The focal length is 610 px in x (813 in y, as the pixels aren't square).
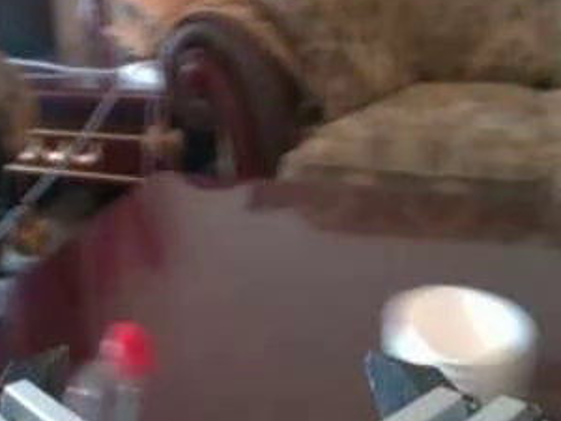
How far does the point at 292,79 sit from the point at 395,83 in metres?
0.356

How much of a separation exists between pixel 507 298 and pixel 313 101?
837 millimetres

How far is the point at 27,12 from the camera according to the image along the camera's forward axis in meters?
2.356

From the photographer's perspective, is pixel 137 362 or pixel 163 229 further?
pixel 163 229

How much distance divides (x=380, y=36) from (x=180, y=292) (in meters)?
1.146

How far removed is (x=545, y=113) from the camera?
144.6 cm

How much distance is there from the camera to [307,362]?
1.812 feet

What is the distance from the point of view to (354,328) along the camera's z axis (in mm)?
600

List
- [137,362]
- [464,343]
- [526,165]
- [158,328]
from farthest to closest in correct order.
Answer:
[526,165]
[158,328]
[137,362]
[464,343]

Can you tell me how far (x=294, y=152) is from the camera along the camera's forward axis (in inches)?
53.85

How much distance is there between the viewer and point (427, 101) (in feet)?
5.018

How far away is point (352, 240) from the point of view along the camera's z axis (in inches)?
30.28

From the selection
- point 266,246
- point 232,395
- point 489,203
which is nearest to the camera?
point 232,395

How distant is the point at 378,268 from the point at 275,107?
0.729 m

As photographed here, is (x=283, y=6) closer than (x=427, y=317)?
No

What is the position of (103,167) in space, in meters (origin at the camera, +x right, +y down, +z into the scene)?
(-0.495, -0.090, 1.642)

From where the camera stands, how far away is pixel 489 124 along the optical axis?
4.408 ft

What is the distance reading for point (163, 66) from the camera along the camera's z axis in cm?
141.9

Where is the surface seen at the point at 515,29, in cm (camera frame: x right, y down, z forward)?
(60.6, -36.2, 169.8)

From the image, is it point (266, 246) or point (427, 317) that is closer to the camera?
point (427, 317)

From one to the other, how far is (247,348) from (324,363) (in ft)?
0.232

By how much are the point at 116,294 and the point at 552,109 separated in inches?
45.25

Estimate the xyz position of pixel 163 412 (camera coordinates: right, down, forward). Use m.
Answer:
(-0.096, 0.123, 0.493)
